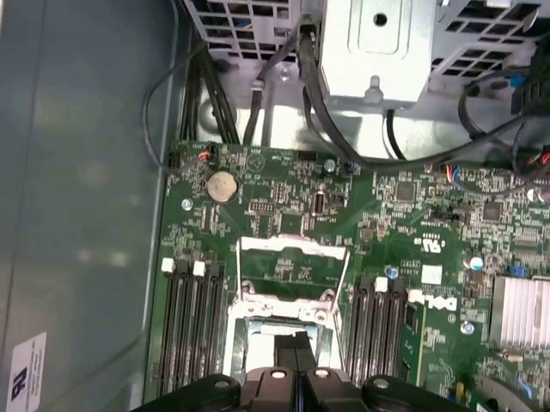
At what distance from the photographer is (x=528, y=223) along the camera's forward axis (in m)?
0.224

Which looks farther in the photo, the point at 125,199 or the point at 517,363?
the point at 517,363

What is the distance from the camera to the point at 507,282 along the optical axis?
8.45 inches

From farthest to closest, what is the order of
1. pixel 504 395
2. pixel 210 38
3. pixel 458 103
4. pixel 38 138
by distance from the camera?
pixel 458 103 → pixel 210 38 → pixel 504 395 → pixel 38 138

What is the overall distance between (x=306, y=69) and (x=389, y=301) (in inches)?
5.96

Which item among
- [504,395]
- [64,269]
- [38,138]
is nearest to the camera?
[38,138]

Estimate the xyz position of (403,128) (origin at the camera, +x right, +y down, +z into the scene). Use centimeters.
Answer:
(9.3, -5.8, 24.3)

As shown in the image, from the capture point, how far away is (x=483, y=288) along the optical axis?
224 mm

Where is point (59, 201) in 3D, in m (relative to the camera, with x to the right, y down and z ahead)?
(-0.083, -0.003, 0.132)

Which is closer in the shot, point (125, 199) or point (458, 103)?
point (125, 199)

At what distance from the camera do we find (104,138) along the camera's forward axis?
0.524ft

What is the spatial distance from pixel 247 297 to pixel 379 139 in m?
0.144

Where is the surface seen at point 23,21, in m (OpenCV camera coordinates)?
(-0.078, -0.059, 0.105)

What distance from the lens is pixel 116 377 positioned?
0.641 feet

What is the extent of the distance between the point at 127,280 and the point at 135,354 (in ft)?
0.182

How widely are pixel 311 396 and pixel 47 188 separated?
4.58 inches

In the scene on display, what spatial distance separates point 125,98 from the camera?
0.175 meters

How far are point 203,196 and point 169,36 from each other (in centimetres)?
10.7

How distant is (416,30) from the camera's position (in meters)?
0.149

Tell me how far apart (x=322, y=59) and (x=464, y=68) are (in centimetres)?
12.8

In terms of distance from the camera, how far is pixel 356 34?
5.91 inches

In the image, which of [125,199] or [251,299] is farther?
[251,299]

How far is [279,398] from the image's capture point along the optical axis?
9.2 cm
